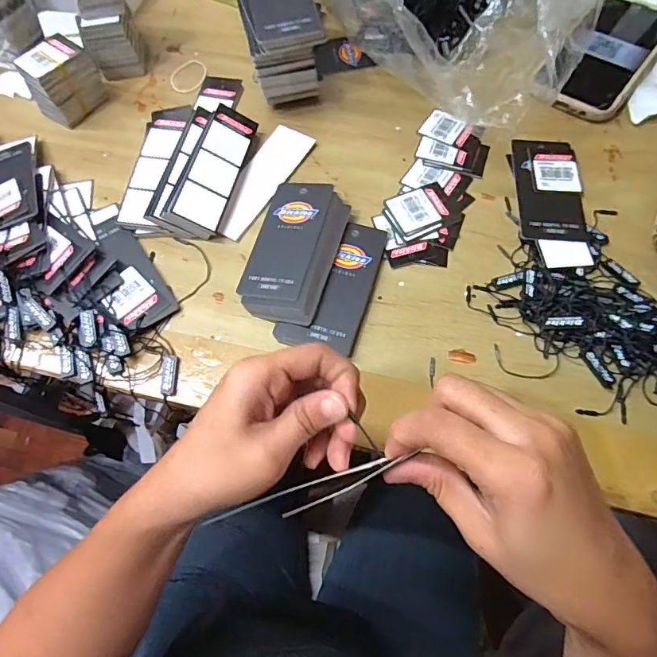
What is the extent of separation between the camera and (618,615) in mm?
177

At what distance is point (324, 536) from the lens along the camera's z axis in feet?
1.988

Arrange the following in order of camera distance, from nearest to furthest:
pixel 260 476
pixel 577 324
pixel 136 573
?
1. pixel 260 476
2. pixel 136 573
3. pixel 577 324

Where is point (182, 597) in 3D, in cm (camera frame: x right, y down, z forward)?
(-14.1, 25.9, 43.9)

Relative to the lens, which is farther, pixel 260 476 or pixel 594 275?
pixel 594 275

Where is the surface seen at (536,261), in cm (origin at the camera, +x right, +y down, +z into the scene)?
(15.6, -5.1, 34.5)

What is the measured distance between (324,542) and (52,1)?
679 mm

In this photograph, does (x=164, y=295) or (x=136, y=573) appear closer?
(x=136, y=573)

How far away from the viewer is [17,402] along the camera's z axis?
0.832 meters

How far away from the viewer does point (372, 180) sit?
1.278ft

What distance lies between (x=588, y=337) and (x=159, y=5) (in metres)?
0.541

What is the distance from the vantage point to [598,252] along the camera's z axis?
1.145 ft

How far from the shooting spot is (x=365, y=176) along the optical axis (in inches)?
15.40

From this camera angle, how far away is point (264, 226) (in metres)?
0.364

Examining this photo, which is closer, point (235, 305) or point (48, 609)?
point (48, 609)

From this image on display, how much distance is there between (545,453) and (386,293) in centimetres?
18.7

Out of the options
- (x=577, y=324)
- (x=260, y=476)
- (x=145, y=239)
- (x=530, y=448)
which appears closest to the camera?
(x=530, y=448)

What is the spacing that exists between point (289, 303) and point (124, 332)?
0.396ft

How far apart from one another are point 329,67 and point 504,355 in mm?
324

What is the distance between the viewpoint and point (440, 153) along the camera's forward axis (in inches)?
15.52

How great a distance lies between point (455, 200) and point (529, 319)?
0.116m

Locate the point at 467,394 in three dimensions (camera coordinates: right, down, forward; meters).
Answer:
(0.059, 0.028, 0.196)

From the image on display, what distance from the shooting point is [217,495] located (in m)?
0.199
